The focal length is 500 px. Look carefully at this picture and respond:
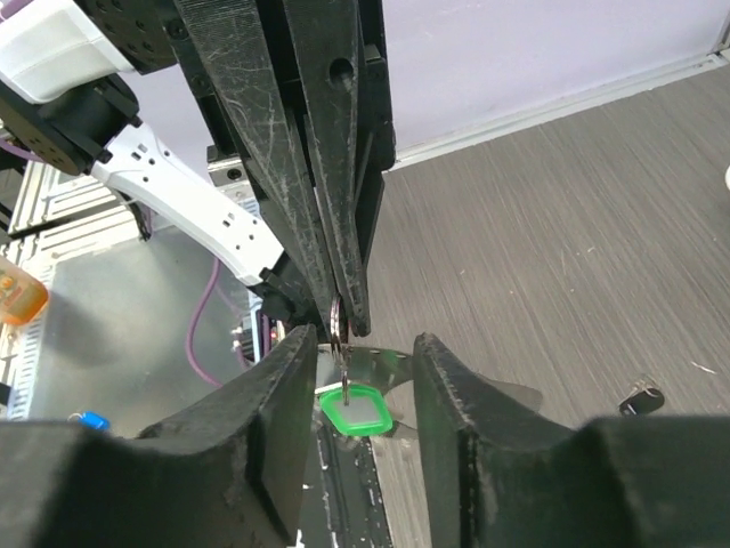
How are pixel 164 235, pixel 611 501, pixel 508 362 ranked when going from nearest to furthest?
pixel 611 501 → pixel 508 362 → pixel 164 235

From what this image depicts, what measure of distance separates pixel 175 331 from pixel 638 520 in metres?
0.74

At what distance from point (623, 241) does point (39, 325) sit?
86.1 centimetres

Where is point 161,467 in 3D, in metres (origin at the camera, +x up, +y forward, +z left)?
(-0.018, 0.046, 0.019)

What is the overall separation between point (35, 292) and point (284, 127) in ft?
2.59

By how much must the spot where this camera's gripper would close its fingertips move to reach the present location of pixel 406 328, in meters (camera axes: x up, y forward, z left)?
(-0.049, 0.480, -0.054)

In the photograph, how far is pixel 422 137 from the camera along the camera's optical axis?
34.01 inches

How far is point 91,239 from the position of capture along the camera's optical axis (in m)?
0.85

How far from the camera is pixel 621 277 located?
1.968 feet

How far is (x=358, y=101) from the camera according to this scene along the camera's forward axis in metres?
0.18

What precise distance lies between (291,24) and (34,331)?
31.92 inches

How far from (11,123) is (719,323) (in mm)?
734

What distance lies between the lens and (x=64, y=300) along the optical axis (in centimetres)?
79.0

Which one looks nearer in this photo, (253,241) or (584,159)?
(253,241)

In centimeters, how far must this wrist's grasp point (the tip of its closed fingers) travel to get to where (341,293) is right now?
1.7

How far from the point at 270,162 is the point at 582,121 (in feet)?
2.40

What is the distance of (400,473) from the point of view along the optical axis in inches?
21.11

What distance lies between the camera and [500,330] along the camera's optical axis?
59.9 centimetres

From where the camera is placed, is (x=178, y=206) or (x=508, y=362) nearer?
(x=178, y=206)

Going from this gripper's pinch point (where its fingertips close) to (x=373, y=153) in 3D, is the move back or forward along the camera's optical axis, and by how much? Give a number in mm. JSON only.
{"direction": "forward", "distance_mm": 50}

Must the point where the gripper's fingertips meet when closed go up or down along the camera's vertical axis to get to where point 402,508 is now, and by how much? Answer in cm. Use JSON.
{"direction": "down", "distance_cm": 22.9}

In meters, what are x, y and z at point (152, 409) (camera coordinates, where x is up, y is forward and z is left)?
(-0.178, 0.647, 0.279)

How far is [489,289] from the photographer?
0.63 meters

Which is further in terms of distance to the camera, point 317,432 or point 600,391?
point 317,432

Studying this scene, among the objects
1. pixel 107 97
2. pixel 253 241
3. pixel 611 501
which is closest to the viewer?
pixel 611 501

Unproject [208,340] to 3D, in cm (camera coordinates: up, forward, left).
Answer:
(-9.3, 68.9, 21.8)

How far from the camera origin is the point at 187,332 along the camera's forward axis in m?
0.70
